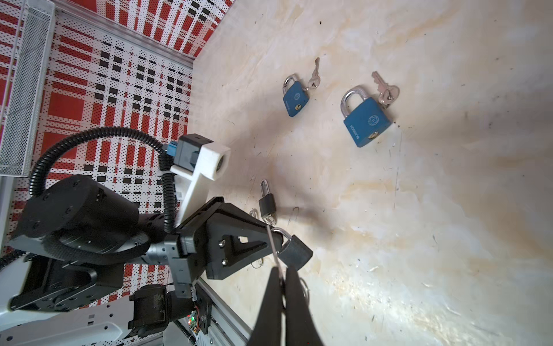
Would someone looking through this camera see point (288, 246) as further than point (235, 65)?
No

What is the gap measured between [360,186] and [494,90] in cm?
12.2

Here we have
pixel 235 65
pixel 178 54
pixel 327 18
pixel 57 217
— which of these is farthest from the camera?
pixel 178 54

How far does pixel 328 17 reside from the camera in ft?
0.891

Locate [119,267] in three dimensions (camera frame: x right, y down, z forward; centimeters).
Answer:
(-19.7, 11.2, 23.6)

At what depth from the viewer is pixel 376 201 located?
19.8 centimetres

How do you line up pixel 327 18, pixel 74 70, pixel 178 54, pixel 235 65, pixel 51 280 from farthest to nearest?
pixel 178 54, pixel 74 70, pixel 235 65, pixel 327 18, pixel 51 280

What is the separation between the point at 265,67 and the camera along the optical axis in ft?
1.251

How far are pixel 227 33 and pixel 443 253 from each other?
2.122 feet

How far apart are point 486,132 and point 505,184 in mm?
38

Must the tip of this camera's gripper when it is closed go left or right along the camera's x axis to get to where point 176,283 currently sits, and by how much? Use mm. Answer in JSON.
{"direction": "left", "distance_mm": 99}

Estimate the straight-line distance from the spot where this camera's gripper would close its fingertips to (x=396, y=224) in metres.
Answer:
0.141

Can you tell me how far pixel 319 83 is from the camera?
271mm

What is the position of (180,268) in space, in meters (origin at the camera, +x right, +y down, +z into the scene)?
(-0.094, 0.087, 0.181)

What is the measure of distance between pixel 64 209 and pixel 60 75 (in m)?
0.730

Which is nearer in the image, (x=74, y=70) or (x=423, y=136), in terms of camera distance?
(x=423, y=136)

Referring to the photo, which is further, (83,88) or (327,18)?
(83,88)

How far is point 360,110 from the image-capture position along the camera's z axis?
0.674ft

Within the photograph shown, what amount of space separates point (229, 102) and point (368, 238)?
0.434m

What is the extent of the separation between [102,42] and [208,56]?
0.373 m

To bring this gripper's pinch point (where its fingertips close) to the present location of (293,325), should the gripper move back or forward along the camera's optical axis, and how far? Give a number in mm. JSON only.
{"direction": "back", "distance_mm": 33}

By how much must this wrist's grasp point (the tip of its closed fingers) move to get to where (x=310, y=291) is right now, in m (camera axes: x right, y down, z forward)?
(0.040, 0.095, 0.153)

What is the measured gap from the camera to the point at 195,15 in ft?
2.124

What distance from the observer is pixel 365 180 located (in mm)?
208

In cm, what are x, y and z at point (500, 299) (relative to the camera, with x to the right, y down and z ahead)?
(15.0, 8.3, 13.1)

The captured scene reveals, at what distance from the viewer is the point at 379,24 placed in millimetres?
214

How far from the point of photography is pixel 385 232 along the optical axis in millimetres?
189
